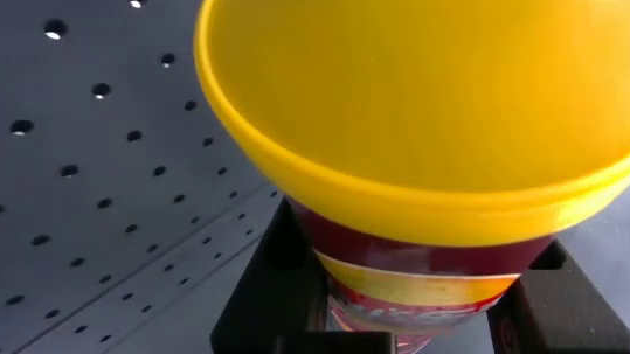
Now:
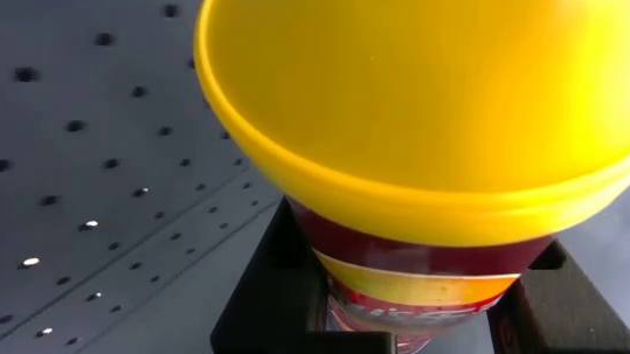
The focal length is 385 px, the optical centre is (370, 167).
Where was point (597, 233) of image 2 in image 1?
[609, 249]
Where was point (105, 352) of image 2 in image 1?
out of view
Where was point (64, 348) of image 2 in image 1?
out of view
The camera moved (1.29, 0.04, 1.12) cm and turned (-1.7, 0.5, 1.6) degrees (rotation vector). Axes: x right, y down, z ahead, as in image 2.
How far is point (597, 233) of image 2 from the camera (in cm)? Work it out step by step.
Match in image 1: (609, 249)
Lens distortion: small
Corrected for the turn = (609, 249) rotated by (1.7, -0.5, -1.6) degrees = (605, 230)
Shift in x = 605 - 597 = 8 px, too small to triangulate
Depth ≈ 26.9 cm
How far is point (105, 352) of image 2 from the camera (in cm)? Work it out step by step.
Match in image 1: out of view, so can't triangulate
Depth ≈ 22.8 cm
